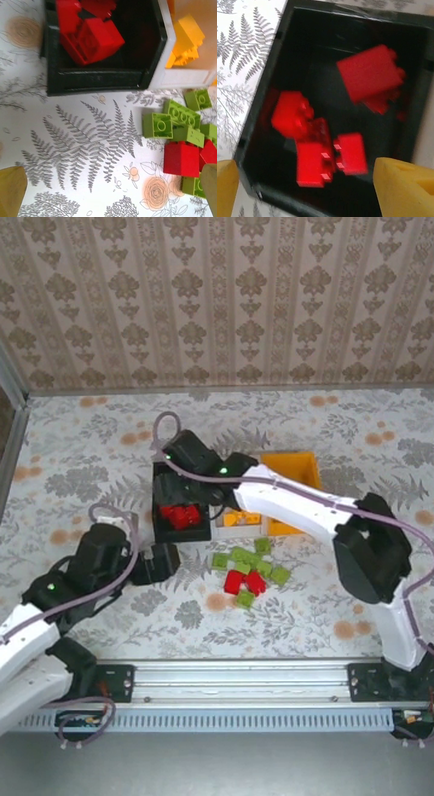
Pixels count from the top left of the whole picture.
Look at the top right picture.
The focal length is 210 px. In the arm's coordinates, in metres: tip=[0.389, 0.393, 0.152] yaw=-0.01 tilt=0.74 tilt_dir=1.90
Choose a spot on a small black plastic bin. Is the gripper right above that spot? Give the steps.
Small black plastic bin: at (263, 93)
Going straight down, the gripper lands at: (337, 155)
Offset right in the picture ≈ -0.047 m
Offset up in the picture ≈ 0.049 m
Picture right, in the arm's axes = (cos(yaw), sin(yaw)) = (cos(-0.01), sin(-0.01)) = (1.000, -0.010)
Picture up, in the arm's axes = (-sin(yaw), cos(yaw)) = (0.010, 1.000)
Move = offset right × picture right + offset up × picture up = -0.047 × (1.000, -0.010) + 0.049 × (0.010, 1.000) = (-0.047, 0.049) m
Target = tip + move = (0.389, 0.393) + (-0.047, 0.049) = (0.342, 0.442) m
Distance to move = √((-0.047)² + 0.049²) = 0.068 m
Lined up (within 0.02 m)? 0.068 ≥ 0.02, so no
